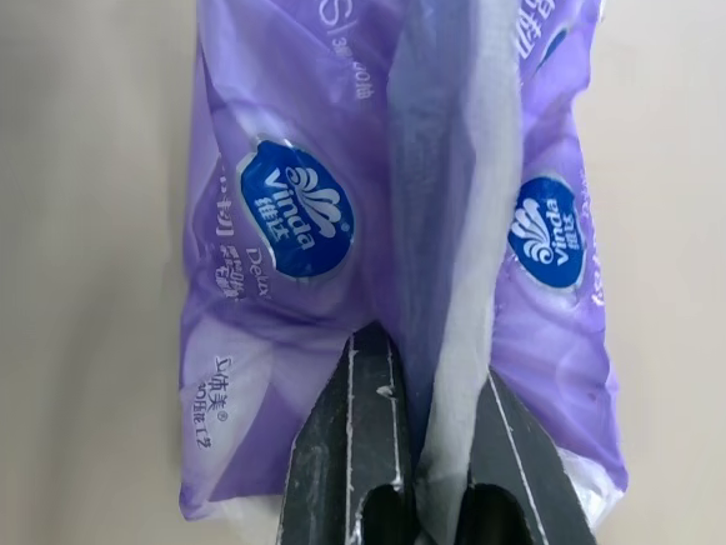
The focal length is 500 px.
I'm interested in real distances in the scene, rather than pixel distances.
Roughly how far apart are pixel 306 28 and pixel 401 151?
0.175ft

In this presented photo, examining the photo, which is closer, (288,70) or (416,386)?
(416,386)

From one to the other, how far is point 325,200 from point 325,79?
0.027 meters

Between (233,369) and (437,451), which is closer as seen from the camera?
(437,451)

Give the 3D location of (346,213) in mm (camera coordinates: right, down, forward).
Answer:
(-3, -12, 104)

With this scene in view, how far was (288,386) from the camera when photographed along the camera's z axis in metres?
0.100

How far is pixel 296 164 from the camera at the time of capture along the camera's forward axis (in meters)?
0.106

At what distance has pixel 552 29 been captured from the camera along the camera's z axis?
117mm

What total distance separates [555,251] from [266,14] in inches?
3.33

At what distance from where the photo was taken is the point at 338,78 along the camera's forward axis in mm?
107

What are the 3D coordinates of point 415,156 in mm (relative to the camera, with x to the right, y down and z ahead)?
(8, -17, 73)

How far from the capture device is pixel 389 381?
0.224 feet

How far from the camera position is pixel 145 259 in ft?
0.389

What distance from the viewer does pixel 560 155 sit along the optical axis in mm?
121

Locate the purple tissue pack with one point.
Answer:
(395,231)

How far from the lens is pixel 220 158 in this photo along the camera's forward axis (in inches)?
4.33

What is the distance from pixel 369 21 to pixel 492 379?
0.082 meters
